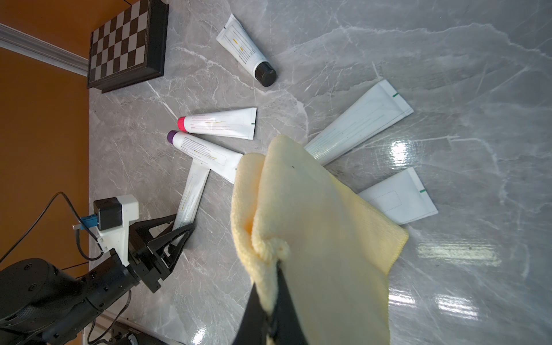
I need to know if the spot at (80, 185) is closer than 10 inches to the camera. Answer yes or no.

no

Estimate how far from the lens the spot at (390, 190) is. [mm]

Roughly 219 millimetres.

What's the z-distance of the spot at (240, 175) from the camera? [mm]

Depth: 112 millimetres.

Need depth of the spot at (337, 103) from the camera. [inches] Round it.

It's roughly 10 inches from the lens.

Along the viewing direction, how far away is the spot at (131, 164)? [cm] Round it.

Somewhere near 50 centimetres.

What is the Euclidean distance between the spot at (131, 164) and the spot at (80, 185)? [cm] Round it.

The distance is about 29 centimetres.

